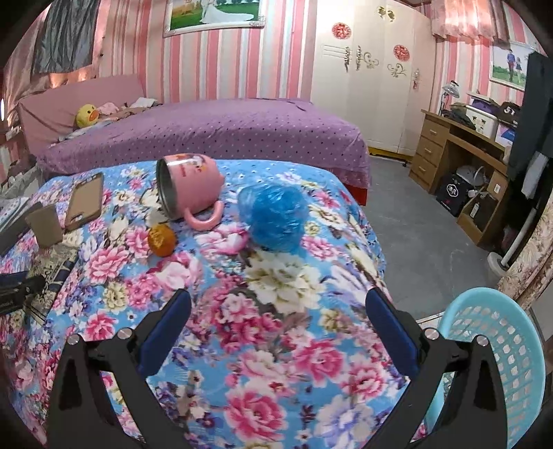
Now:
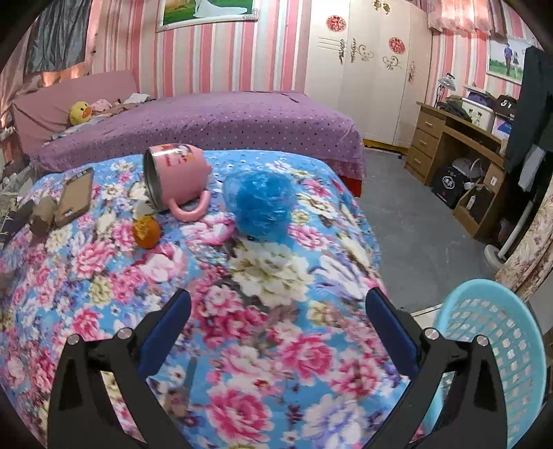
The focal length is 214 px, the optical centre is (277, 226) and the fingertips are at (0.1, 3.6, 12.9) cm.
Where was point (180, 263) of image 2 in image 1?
[196, 271]
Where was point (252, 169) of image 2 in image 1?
[263, 179]
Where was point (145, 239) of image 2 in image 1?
[161, 247]
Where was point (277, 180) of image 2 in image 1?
[291, 194]
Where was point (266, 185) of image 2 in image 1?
[282, 199]
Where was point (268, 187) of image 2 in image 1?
[284, 200]
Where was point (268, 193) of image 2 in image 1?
[284, 206]
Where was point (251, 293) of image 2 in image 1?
[266, 301]
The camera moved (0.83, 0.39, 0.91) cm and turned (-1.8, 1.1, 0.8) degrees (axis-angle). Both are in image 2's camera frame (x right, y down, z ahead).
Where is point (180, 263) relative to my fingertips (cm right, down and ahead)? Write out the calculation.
Match in image 1: (196, 271)
Lens distortion: too large to triangulate
Depth by eye ≈ 17.0 cm
Right of the camera ≈ -8.4 cm
Down from the camera ≈ 3.2 cm
Offset = (right, down, depth) - fingertips = (-8.4, 3.2, 17.0) - (0.1, 3.6, 12.9) = (-8.5, -0.4, 4.1) cm
Between the fingers? no
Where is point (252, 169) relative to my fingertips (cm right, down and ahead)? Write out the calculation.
Match in image 1: (263, 179)
Lens distortion: small
With the camera's turn undone = (263, 179) rotated by (1.8, -1.1, -0.8) degrees = (258, 172)
Parallax in x = 258 - 252 = 6 px, too small to triangulate
Depth by eye ≈ 29.1 cm
Right of the camera ≈ -3.5 cm
Down from the camera ≈ -8.1 cm
Offset = (right, down, depth) - fingertips = (-3.5, -8.1, 29.1) - (0.1, 3.6, 12.9) = (-3.6, -11.7, 16.2) cm
Between the fingers? no
